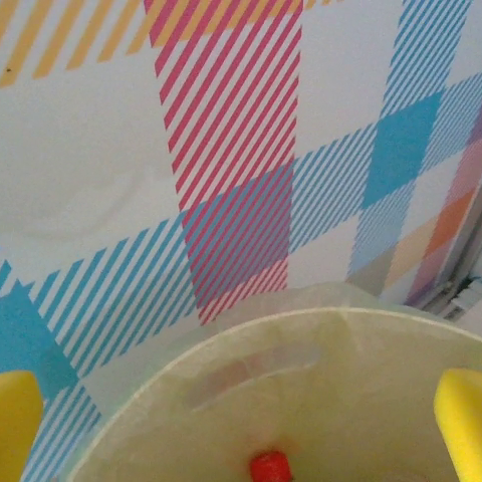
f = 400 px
The sideways direction that takes the gripper away from the red cap seen at <269, 467> is left.
From the camera's view, the hand is located, with respect to the bin seen at <320, 326>, on the left.
In this shot, the vertical image direction of the red cap seen at <269, 467> with respect to the bin seen at <320, 326> is down.
